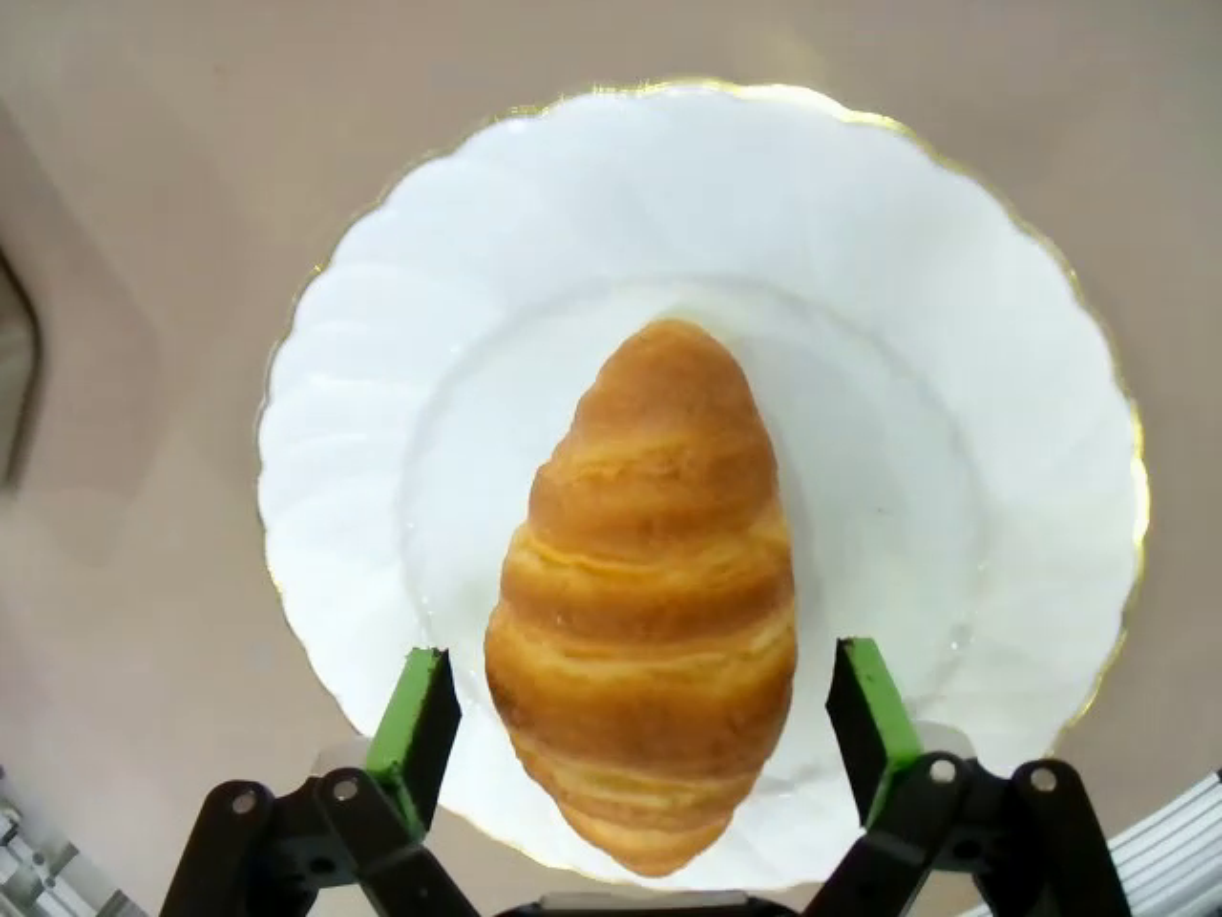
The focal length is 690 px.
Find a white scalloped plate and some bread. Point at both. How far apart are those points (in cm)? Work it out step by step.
White scalloped plate: pixel (955, 247), depth: about 11.4 cm
Bread: pixel (650, 574), depth: about 12.4 cm
Difference across the image: about 8.4 cm
Depth difference = 12.4 - 11.4 = 1.0 cm
Total distance = sqrt(difference across the image^2 + depth difference^2) = sqrt(8.4^2 + 1.0^2) = 8.5 cm
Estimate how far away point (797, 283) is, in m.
0.127
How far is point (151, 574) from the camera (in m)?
0.214
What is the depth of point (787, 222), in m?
0.121
